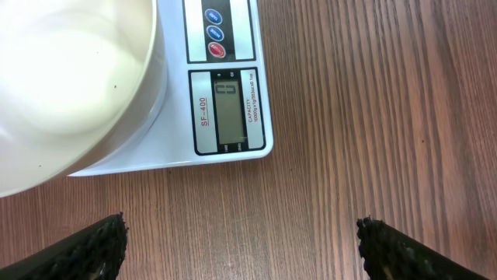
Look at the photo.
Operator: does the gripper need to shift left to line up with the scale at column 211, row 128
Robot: yes
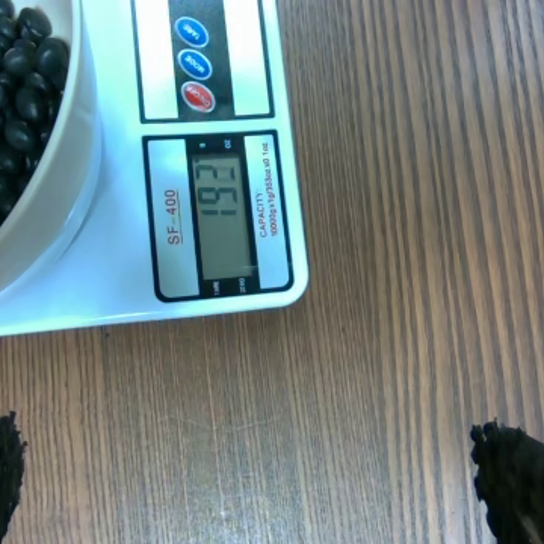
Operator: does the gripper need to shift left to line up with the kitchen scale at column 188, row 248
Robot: yes
